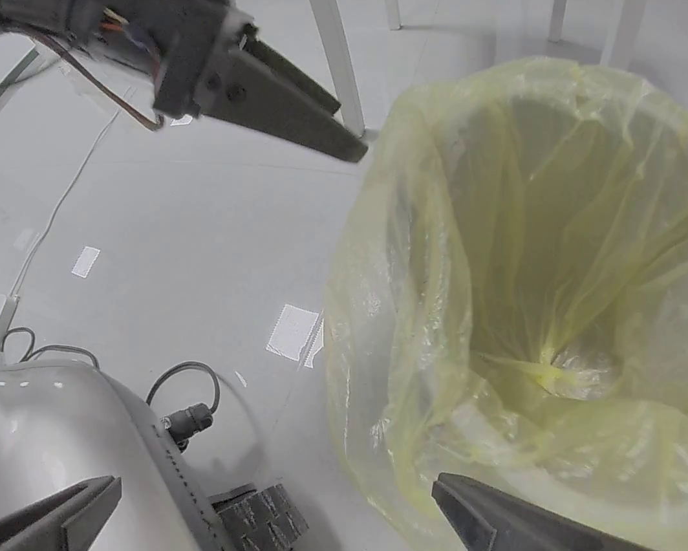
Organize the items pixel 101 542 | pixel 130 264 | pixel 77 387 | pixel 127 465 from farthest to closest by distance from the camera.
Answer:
pixel 130 264, pixel 77 387, pixel 127 465, pixel 101 542

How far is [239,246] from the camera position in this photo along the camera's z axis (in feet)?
1.516

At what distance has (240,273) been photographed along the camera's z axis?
0.439 metres

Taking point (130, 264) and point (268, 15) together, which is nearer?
point (130, 264)

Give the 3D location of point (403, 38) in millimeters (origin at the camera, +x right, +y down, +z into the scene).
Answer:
(143, -497, 645)

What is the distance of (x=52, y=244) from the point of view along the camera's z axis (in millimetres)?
583

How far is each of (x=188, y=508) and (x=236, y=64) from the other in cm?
20.9

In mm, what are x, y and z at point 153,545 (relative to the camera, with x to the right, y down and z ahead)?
(-83, 125, 108)

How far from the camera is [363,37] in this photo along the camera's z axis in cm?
67.5

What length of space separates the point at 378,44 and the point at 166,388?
0.754m

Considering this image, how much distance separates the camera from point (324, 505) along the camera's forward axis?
29.3 centimetres

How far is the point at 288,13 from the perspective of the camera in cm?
82.9

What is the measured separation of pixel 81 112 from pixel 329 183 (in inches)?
41.54

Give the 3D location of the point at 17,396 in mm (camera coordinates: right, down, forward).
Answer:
(-200, 71, 136)

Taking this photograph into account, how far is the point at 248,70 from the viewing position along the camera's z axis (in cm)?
11.4

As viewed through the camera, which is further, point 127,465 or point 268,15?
point 268,15

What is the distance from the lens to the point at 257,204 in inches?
19.48

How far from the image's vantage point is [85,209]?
607mm

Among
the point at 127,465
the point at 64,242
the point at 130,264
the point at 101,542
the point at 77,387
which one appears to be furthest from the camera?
the point at 64,242

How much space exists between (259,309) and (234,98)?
31.6cm

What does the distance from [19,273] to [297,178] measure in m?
0.708

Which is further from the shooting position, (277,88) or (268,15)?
(268,15)

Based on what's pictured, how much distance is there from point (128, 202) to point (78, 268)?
0.167 metres
